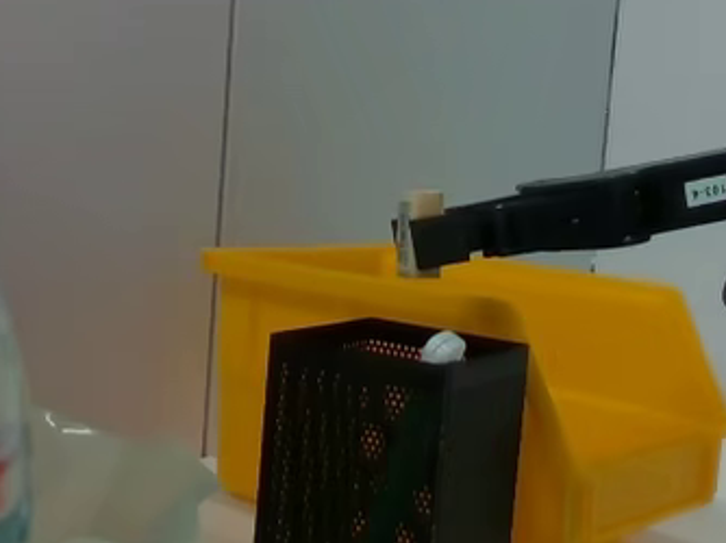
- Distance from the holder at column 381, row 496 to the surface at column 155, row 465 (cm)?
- 10.4 centimetres.
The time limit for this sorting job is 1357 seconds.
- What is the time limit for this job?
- 1357 seconds
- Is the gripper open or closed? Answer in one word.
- Closed
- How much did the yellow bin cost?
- The photo can't tell me what the yellow bin cost.
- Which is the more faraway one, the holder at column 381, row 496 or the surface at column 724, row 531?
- The surface at column 724, row 531.
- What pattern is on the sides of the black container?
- Clusters of small holes
